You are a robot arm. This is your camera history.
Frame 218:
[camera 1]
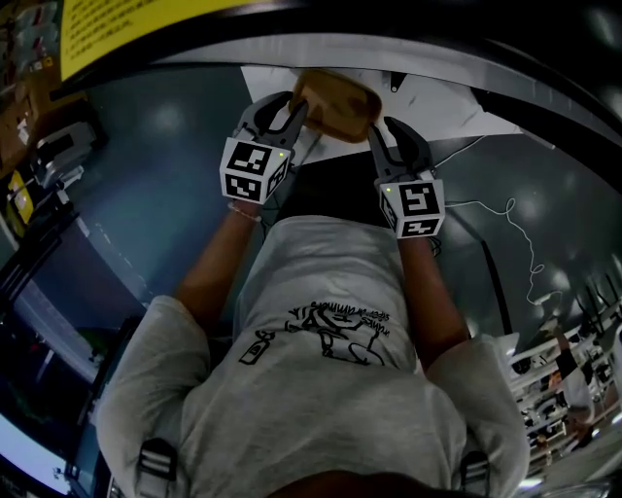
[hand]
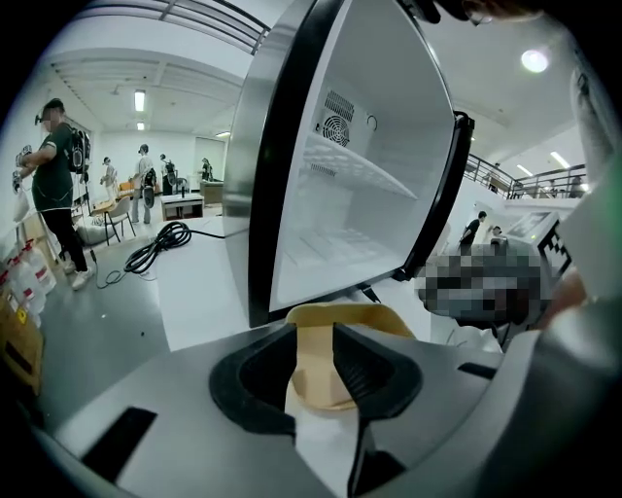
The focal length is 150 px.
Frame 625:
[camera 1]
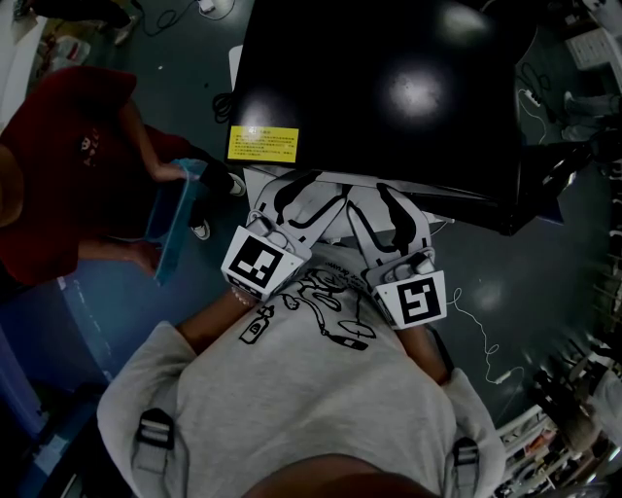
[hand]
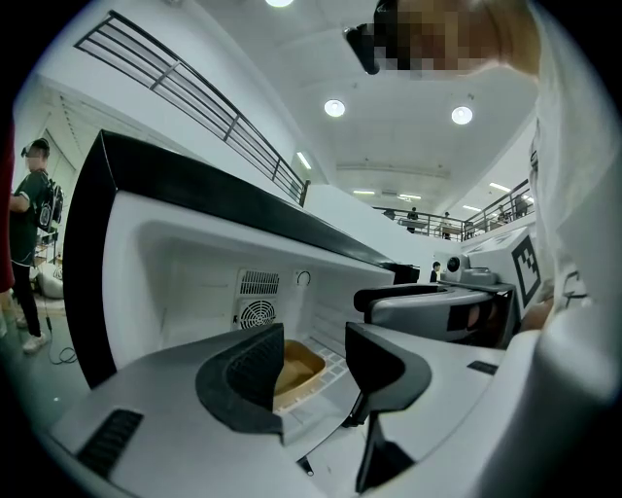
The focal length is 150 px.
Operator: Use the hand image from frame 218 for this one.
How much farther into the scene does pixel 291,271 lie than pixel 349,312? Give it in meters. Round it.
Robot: Just about 0.05 metres.
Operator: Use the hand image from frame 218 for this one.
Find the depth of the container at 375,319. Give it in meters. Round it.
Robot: That's 0.17 metres.
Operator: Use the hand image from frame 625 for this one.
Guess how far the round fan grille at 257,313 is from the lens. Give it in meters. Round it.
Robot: Around 0.28 metres.
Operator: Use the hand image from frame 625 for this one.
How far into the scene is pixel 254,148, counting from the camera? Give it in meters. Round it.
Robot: Its depth is about 2.54 metres.
